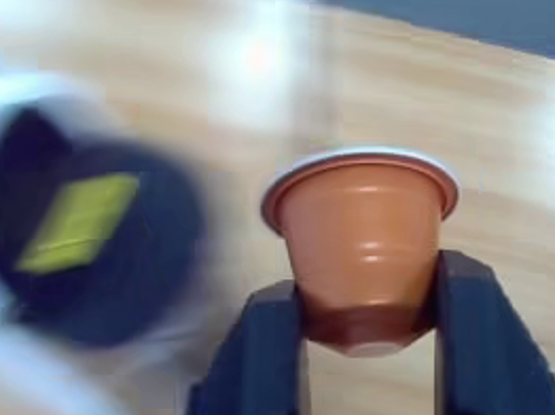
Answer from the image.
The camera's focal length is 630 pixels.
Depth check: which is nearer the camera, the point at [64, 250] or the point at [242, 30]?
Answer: the point at [64, 250]
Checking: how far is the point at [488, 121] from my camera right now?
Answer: 505 mm
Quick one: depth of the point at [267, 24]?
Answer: 586 mm
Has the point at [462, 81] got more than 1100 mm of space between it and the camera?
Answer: no
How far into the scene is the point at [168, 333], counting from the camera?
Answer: 243 mm
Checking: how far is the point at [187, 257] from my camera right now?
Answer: 257 mm
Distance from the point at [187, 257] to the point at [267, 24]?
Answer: 375 mm
